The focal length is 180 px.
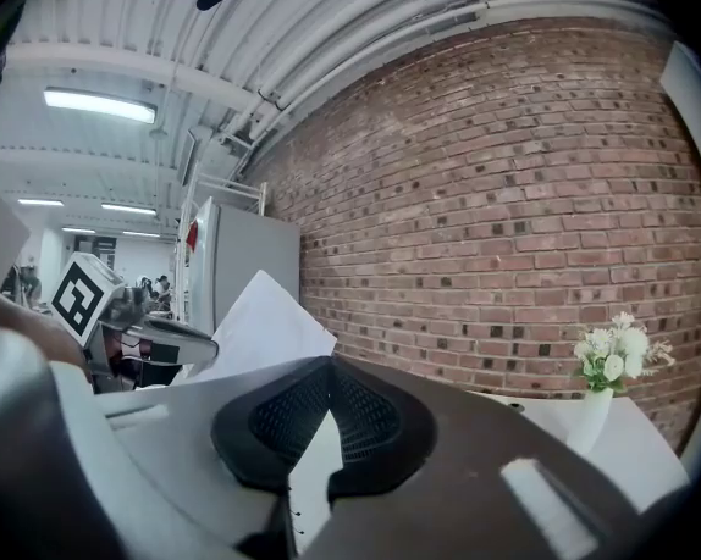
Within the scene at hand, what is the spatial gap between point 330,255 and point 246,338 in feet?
2.786

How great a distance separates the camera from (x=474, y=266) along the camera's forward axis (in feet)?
1.985

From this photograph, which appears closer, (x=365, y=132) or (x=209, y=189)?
(x=365, y=132)

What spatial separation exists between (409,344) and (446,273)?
1.069ft

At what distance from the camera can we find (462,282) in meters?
0.632

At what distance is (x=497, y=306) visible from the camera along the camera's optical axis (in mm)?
556

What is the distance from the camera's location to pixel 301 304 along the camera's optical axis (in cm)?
118.7

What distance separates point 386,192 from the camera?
2.666 ft

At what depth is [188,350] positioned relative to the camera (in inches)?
6.06

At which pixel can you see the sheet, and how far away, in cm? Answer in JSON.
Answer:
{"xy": [265, 325], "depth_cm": 22.8}

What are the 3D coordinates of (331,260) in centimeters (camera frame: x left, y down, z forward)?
(10.5, -11.0, 102.1)

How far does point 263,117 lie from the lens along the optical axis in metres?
1.126

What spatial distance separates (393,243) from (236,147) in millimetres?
1974

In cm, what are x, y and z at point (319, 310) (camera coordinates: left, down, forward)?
(18.4, 18.3, 107.9)

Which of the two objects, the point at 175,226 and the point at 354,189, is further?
the point at 175,226

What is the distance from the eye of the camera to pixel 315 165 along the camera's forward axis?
43.94 inches

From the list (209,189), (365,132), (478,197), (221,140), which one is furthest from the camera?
(221,140)

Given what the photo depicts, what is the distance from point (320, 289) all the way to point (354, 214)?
1.549 feet
